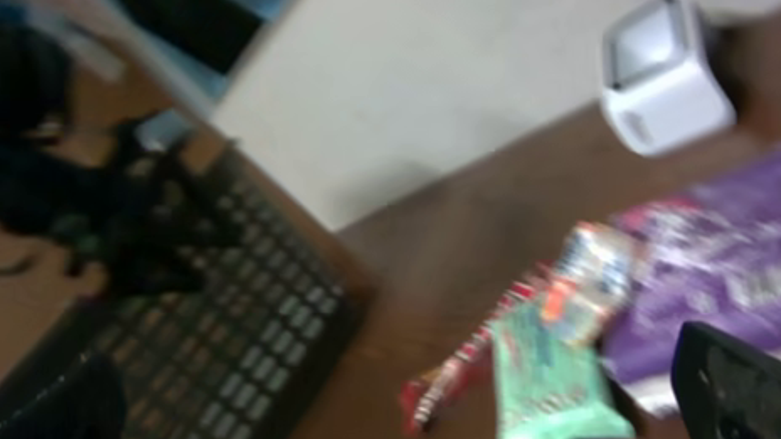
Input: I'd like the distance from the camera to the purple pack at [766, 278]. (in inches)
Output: 9.7 inches from the camera.
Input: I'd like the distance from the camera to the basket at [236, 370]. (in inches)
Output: 23.9 inches from the camera.
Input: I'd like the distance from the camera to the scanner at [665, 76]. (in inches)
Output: 17.4 inches from the camera.
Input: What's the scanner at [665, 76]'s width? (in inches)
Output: Roughly 3.5 inches.
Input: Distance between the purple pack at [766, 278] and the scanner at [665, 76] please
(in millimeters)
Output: It's about 242 millimeters.
